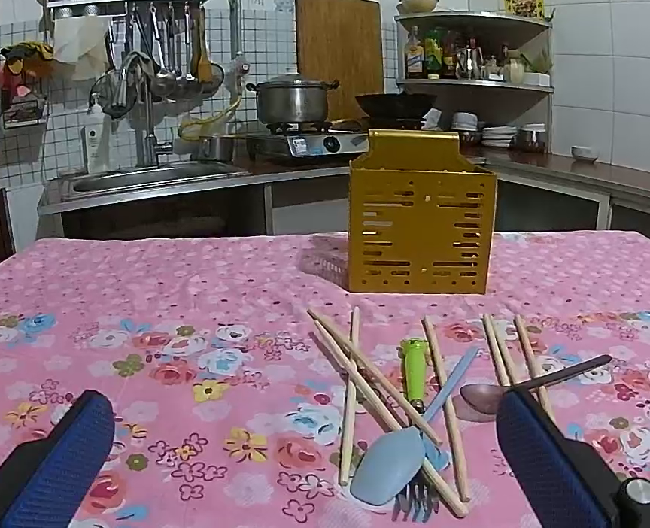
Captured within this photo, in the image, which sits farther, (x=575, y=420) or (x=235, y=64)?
(x=235, y=64)

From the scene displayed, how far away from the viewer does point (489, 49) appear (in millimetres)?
1949

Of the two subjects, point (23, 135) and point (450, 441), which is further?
point (23, 135)

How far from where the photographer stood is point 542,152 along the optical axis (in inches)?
76.75

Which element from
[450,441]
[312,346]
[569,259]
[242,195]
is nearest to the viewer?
[450,441]

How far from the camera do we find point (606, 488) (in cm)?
6.6

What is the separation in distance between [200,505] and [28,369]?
0.207m

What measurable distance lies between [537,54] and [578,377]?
6.801 ft

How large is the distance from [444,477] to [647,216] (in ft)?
4.396

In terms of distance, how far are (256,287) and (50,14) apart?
1.389m

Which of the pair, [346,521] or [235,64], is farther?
[235,64]

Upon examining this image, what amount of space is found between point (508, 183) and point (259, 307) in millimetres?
1428

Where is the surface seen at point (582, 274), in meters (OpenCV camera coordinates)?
(0.330, 0.013, 0.531)

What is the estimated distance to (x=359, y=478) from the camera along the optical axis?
0.234 m

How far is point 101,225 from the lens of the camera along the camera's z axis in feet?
3.672

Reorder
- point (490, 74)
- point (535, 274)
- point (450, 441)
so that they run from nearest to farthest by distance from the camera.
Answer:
point (450, 441) < point (535, 274) < point (490, 74)

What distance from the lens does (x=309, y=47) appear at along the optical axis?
1779 mm

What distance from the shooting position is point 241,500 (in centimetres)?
22.1

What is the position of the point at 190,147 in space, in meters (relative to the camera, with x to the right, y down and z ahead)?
(-0.486, -0.427, 1.608)

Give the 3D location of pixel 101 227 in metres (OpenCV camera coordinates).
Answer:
(-0.585, -0.097, 1.122)

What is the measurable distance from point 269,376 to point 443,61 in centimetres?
198.6

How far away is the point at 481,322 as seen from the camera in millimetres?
416

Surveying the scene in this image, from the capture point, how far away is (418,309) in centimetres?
44.2
